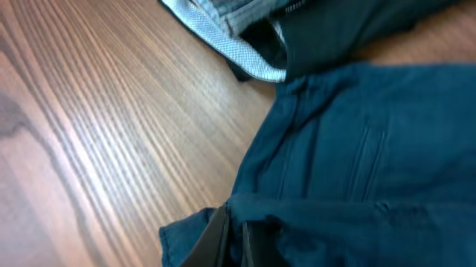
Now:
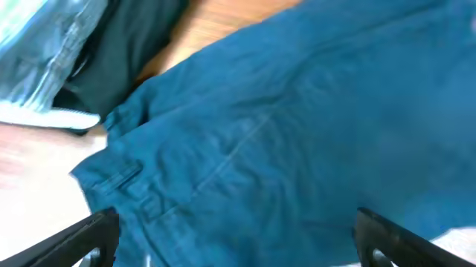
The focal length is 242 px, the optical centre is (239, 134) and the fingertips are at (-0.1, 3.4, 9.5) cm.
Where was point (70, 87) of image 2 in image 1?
[275, 22]
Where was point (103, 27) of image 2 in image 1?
out of view
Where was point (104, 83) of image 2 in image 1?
[316, 40]
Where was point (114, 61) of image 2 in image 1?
[342, 20]
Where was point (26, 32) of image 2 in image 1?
out of view
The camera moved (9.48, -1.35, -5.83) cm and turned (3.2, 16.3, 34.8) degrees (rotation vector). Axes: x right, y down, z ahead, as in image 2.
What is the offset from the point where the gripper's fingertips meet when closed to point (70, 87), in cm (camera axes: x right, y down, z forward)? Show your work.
Same point in image 1: (275, 22)
Lens distortion: small
Without the rotation = (275, 22) rotated by (-3.2, -16.3, -34.8) degrees = (142, 54)
Parallax in x = 142 − 70 = 72 px
Pixels from centre = 142 − 239 = -97 px
Depth = (focal length × move right − pixels from centre × move ahead) ÷ parallax = (242 × 9.48 − (-97) × (-5.83)) ÷ 72 = (2294.16 − 565.51) ÷ 72 = 1728.65 ÷ 72 = 24.0 cm
Right of the camera ≈ -17.0 cm
Down from the camera ≈ -4.7 cm
Offset = (right, down, depth) − fingertips = (-17.0, -4.7, 24.0) − (-0.1, 3.4, 9.5) = (-16.9, -8.1, 14.5) cm
Would the fingertips close on that exact spot? no
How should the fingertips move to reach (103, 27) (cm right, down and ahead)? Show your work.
Same point in image 1: out of view, so can't triangulate
Depth ≈ 24.5 cm
Right of the camera ≈ -14.0 cm
Down from the camera ≈ -10.9 cm
Offset = (right, down, depth) − fingertips = (-14.0, -10.9, 24.5) − (-0.1, 3.4, 9.5) = (-13.9, -14.3, 15.0) cm
Would the fingertips close on that exact spot? no
